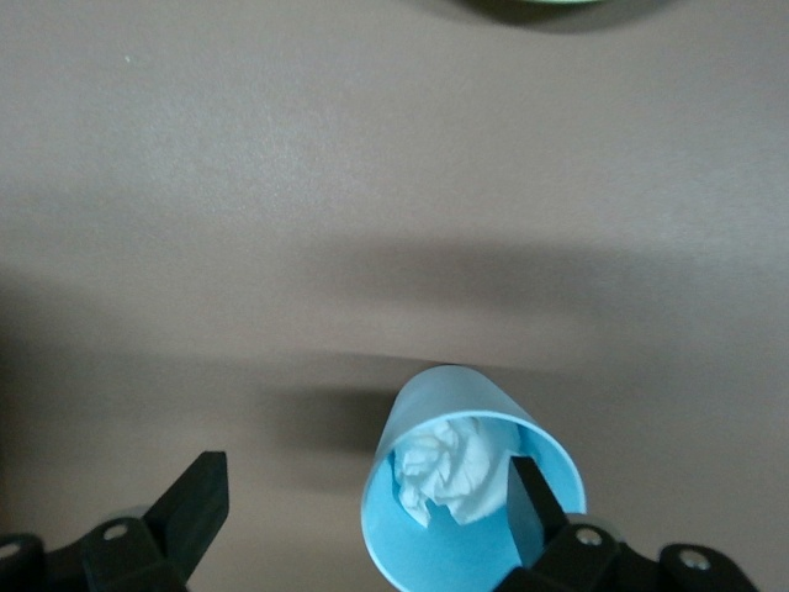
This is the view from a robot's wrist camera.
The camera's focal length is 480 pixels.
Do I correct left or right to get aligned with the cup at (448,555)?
Right
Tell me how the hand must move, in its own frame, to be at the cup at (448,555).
1.2 inches right, 1.5 inches down, 0.7 inches forward
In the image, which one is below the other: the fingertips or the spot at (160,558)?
The spot at (160,558)
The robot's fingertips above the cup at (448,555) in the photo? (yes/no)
Yes
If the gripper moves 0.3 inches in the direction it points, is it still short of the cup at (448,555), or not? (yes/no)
Yes
